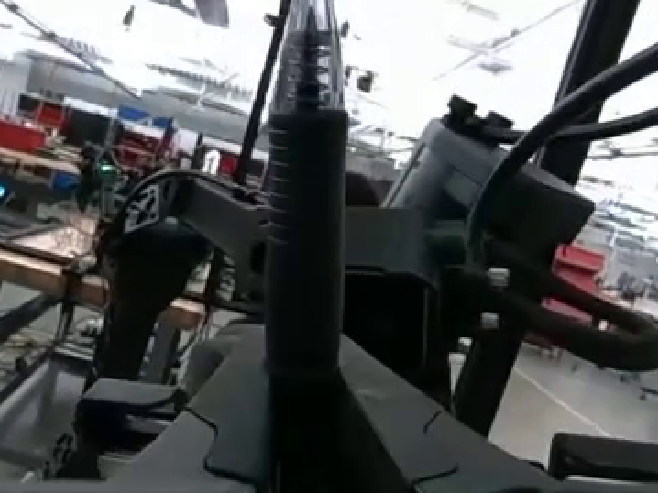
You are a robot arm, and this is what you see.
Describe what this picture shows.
A gripper holds an upright pen with a dark ribbed grip and a clear barrel, with black robotic equipment and cables behind it in a large, bright workshop.
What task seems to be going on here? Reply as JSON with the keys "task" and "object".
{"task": "holding an object upright in a gripper", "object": "pen"}
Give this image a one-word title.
Workshop
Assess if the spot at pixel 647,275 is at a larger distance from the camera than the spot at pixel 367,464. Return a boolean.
True
